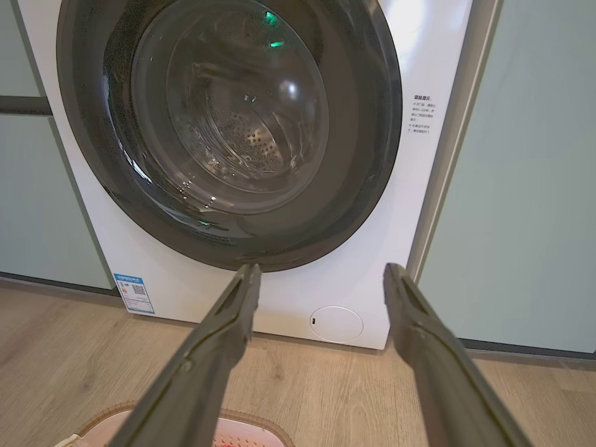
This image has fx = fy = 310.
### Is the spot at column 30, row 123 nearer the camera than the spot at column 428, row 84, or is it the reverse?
the spot at column 428, row 84

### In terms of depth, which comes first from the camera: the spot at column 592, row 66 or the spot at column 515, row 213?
the spot at column 592, row 66

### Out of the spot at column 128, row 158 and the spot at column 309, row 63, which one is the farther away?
the spot at column 128, row 158

